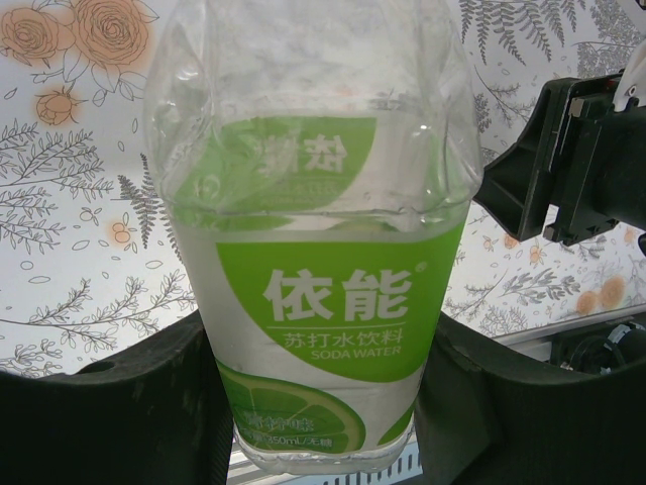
Query: how far away is the surface at (125, 109) from the camera in this shot
Give it in mm. No need to be exact.
Result: around 243 mm
Query: How far would I have to move to get from the surface at (619, 55) to the surface at (125, 109) in a straight line, in mm? No need to be exact.
Result: around 442 mm
Query: From the camera's point of view, how much farther is the surface at (619, 55) than the surface at (450, 338), in mm? No need to be exact.
Result: around 287 mm
Query: Give me the depth of the surface at (543, 382). Give it in mm. No need to be exact.
Result: around 60 mm
Query: What depth would a depth sensor at the camera report for the surface at (97, 139), in mm? No need to be exact.
Result: around 241 mm
Query: Check if the surface at (84, 248) is closer to camera than the surface at (142, 374).
Result: no
